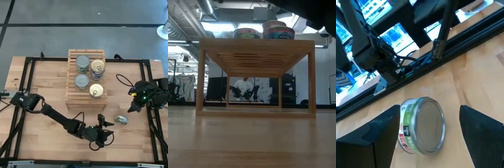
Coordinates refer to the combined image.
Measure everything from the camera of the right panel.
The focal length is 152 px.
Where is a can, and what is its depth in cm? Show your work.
Position in the image: (423, 125)
Edges: (420, 153), (423, 97)
Span in the image = sqrt((423 - 420)**2 + (153 - 97)**2) = 56 px
True span ~ 7.6 cm
Depth = focal length * true span / span in the image = 152 * 7.6 / 56 = 20.6 cm
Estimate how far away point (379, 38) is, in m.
0.384
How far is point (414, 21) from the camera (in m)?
0.625
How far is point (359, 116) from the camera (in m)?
0.478
